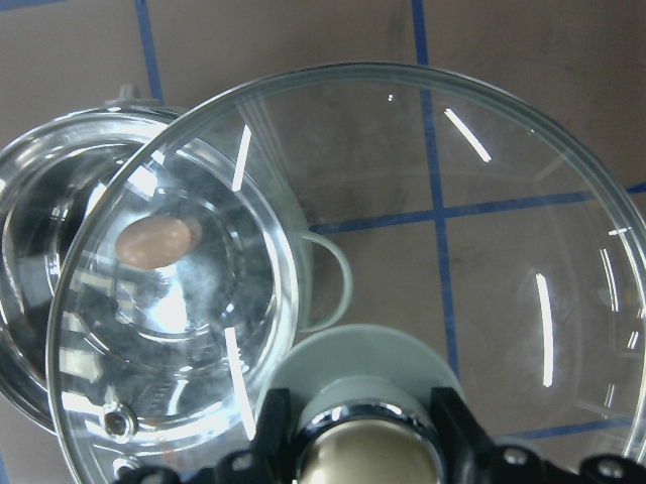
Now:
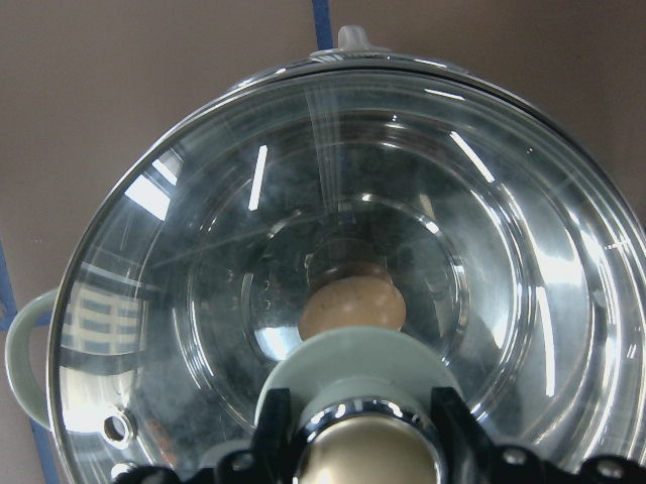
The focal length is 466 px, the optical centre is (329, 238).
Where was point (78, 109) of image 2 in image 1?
out of view
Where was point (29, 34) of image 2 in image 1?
out of view
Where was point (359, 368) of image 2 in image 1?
moved
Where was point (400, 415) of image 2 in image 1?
moved
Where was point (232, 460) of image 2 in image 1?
on the gripper
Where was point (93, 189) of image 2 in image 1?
hidden
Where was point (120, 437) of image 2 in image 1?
moved
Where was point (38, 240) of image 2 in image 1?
out of view
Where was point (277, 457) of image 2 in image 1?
on the gripper
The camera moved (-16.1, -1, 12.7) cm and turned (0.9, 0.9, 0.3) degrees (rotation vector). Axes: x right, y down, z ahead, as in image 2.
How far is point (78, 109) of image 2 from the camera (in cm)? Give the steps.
Match in image 1: out of view, so can't triangulate
Estimated depth ≈ 29.7 cm
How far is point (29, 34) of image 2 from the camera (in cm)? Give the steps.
Match in image 1: out of view, so can't triangulate
Estimated depth ≈ 29.0 cm
